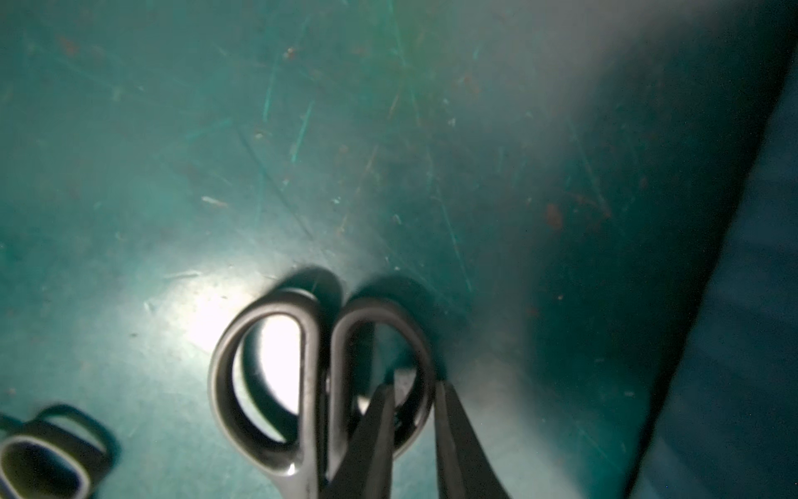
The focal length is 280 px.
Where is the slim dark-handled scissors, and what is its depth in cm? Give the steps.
Pixel: (306, 460)
Edges: (209, 394), (454, 392)
Span in the image = √((454 - 209)² + (394 - 392)²) = 245 px
True span ≈ 7.7 cm
Depth = focal length · true span / span in the image = 280 · 7.7 / 245 = 8.8 cm
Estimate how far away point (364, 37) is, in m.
0.079
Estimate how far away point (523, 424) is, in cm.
10.2
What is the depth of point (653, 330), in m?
0.097
